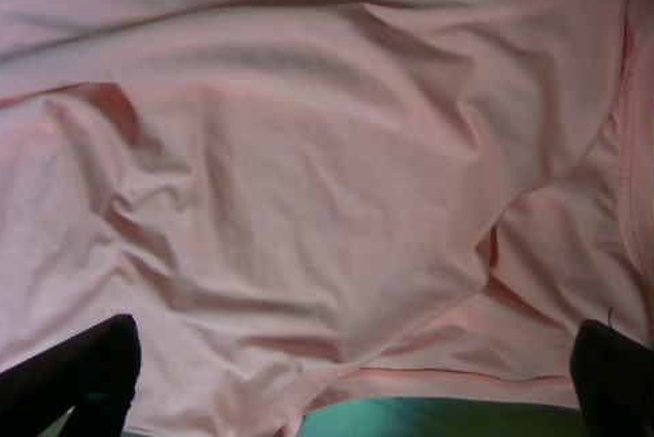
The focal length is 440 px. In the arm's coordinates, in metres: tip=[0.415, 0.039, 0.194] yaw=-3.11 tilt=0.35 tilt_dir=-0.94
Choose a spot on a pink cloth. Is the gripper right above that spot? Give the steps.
Pink cloth: at (297, 152)
Spot straight below the gripper: (418, 202)
Gap right in the image: about -0.084 m
Gap up in the image: about 0.032 m
Image right, in the arm's axes = (cos(yaw), sin(yaw)) = (cos(-3.11), sin(-3.11)) = (-1.000, -0.032)
Image up, in the arm's axes = (-sin(yaw), cos(yaw)) = (0.032, -1.000)
Move = gap right * image right + gap up * image up = -0.084 * (-1.000, -0.032) + 0.032 * (0.032, -1.000) = (0.085, -0.029) m
Target = tip + move = (0.415, 0.039) + (0.085, -0.029) = (0.500, 0.010) m
Distance to move = sqrt(0.085^2 + (-0.029)^2) = 0.090 m
Lined up (within 0.02 m)? 0.090 >= 0.02, so no
